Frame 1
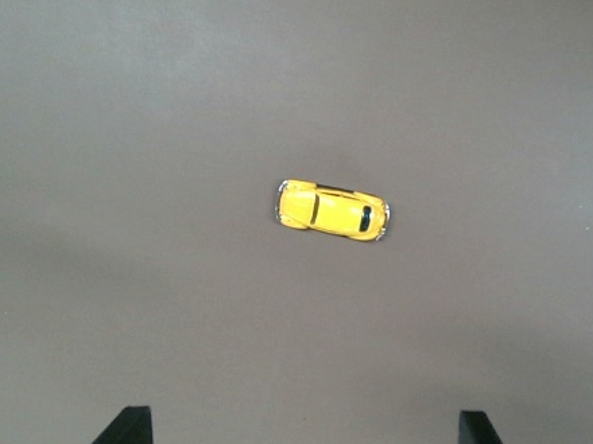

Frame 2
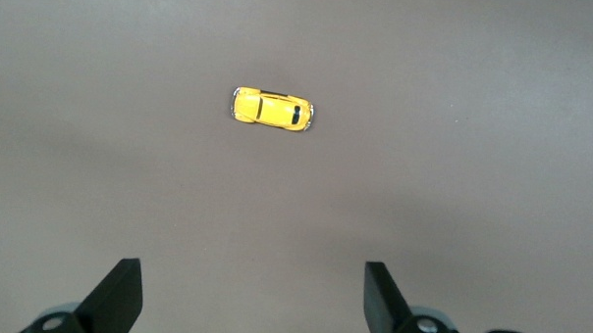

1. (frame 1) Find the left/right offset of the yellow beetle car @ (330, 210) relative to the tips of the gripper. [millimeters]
1 mm to the right
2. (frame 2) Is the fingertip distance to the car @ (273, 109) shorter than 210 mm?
No
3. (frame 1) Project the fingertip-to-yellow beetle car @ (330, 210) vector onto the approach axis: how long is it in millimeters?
339 mm
